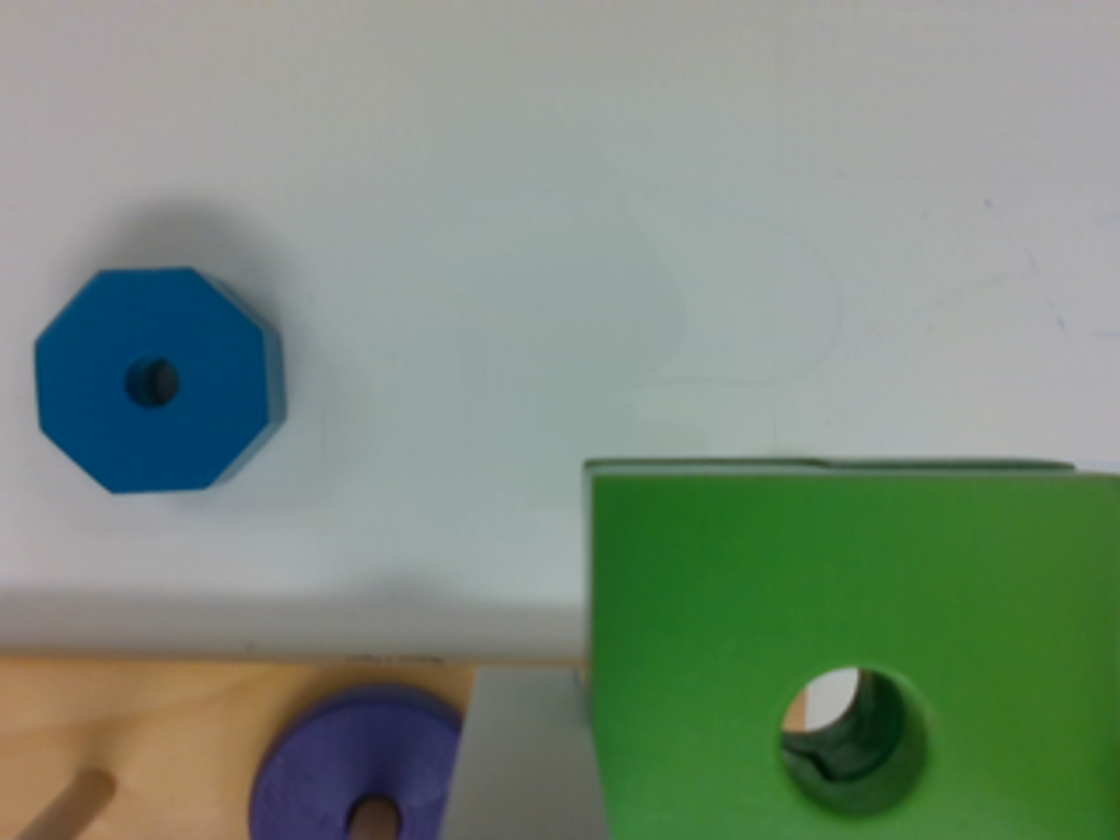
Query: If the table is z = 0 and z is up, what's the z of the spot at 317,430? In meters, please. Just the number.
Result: 0.000
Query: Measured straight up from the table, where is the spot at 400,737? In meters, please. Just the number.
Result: 0.041
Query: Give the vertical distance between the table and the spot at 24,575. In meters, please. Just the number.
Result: 0.000
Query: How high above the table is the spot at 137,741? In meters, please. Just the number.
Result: 0.021
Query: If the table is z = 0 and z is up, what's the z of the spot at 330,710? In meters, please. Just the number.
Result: 0.041
